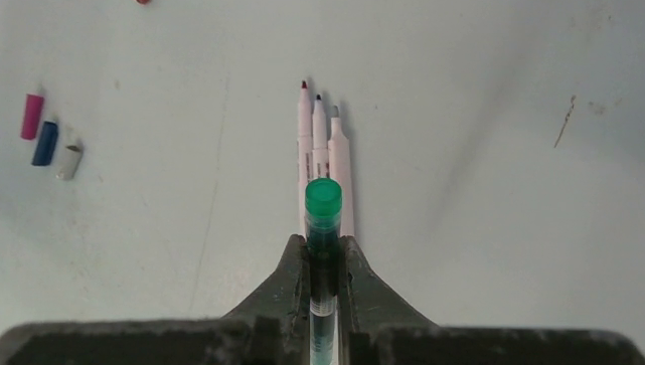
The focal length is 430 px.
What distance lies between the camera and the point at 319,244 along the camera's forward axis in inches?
4.76

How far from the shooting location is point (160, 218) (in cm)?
32.9

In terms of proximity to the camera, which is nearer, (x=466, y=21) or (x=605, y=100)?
(x=605, y=100)

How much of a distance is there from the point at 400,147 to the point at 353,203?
4.3 cm

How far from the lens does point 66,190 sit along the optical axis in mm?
378

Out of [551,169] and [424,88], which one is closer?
[551,169]

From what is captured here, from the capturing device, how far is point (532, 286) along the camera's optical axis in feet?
0.703

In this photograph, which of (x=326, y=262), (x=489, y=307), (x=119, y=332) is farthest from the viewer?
(x=489, y=307)

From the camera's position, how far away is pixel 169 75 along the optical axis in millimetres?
320

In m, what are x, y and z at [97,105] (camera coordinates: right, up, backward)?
(-0.185, 0.063, -0.357)

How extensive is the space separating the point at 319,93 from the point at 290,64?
28 millimetres

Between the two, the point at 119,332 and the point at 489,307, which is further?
the point at 489,307

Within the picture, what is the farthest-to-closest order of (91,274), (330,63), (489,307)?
(91,274), (330,63), (489,307)

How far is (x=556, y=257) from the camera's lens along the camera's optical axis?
0.686 feet

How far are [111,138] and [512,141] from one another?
298mm

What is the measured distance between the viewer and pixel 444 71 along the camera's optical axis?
0.232 meters

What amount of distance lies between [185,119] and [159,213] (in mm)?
75

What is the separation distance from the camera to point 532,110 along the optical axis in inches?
8.39

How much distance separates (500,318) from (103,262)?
0.308 metres

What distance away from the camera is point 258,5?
284 mm

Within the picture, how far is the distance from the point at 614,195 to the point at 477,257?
7.0 centimetres

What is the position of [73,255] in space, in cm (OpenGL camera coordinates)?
(-21.7, -6.4, -37.7)

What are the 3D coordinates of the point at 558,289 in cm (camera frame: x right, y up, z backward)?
(11.6, -5.2, -20.9)
